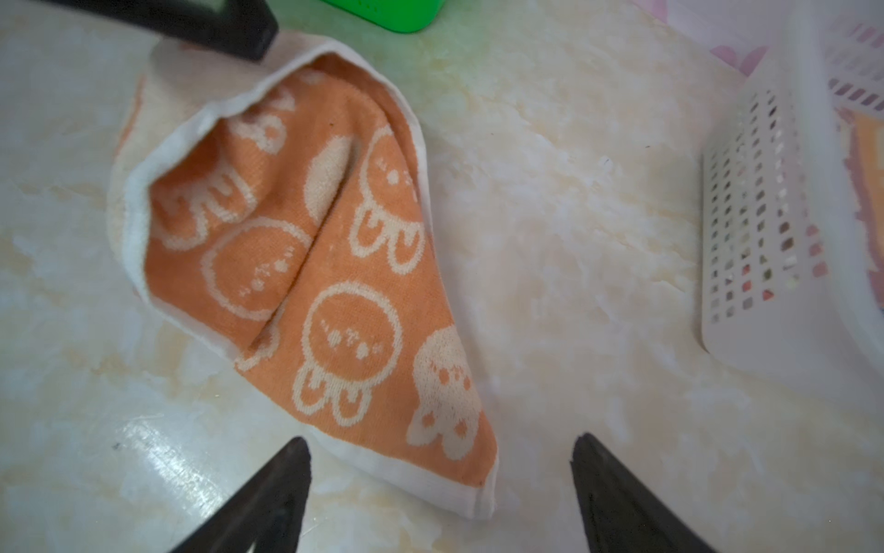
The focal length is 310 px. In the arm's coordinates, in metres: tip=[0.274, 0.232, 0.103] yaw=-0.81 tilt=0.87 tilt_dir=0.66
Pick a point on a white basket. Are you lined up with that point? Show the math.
White basket: at (793, 321)
Going straight down, the gripper lands at: (419, 437)
Error right in the picture ≈ 0.171 m
Error up in the picture ≈ 0.047 m
Picture right, in the arm's axes = (cos(yaw), sin(yaw)) = (cos(-0.81), sin(-0.81)) = (0.689, -0.724)
Picture up, in the arm's axes = (-sin(yaw), cos(yaw)) = (0.724, 0.689)
Move = error right × picture right + error up × picture up = 0.171 × (0.689, -0.724) + 0.047 × (0.724, 0.689) = (0.152, -0.091) m
New position = tip + move = (0.274, 0.232) + (0.152, -0.091) = (0.426, 0.141) m
Distance to move = √(0.152² + (-0.091)²) = 0.177 m
Lined up (within 0.02 m)? 0.177 ≥ 0.02, so no
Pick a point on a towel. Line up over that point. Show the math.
Towel: at (268, 197)
Going straight down, the gripper lands at: (419, 437)
Error right in the picture ≈ -0.077 m
Error up in the picture ≈ 0.100 m
Picture right, in the arm's axes = (cos(yaw), sin(yaw)) = (cos(-0.81), sin(-0.81)) = (0.689, -0.724)
Picture up, in the arm's axes = (-sin(yaw), cos(yaw)) = (0.724, 0.689)
Move = error right × picture right + error up × picture up = -0.077 × (0.689, -0.724) + 0.100 × (0.724, 0.689) = (0.019, 0.125) m
New position = tip + move = (0.274, 0.232) + (0.019, 0.125) = (0.293, 0.357) m
Distance to move = √(0.019² + 0.125²) = 0.126 m
Lined up to begin with (within 0.02 m)? 0.126 ≥ 0.02, so no
